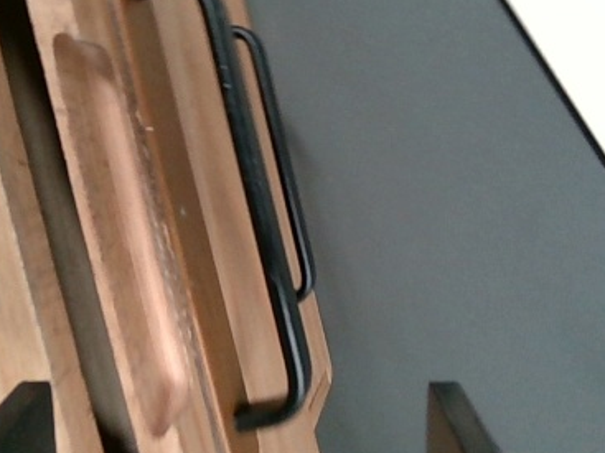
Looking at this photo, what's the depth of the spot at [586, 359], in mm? About 478 mm.
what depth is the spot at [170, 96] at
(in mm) About 225 mm.
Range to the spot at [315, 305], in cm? About 49.7 cm.
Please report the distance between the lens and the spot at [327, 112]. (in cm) About 48.1 cm.
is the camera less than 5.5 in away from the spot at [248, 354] No.
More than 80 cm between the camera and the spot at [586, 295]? No.
